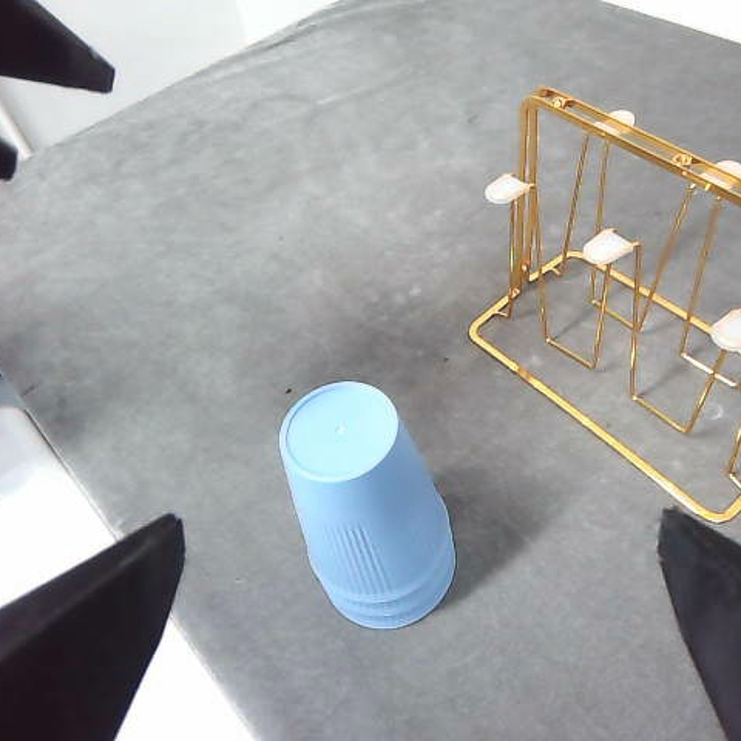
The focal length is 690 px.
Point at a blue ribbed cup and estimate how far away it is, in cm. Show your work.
Location: (366, 500)
Edge pixels: (300, 523), (433, 486)
Size in the image = √((433 − 300)² + (523 − 486)²) = 138 px
Real size ≈ 7.0 cm
Depth = focal length × real size ÷ size in the image = 690 × 7.0 ÷ 138 = 35.0 cm
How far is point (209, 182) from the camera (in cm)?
70.9
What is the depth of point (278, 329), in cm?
57.2
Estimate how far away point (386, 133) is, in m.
0.730
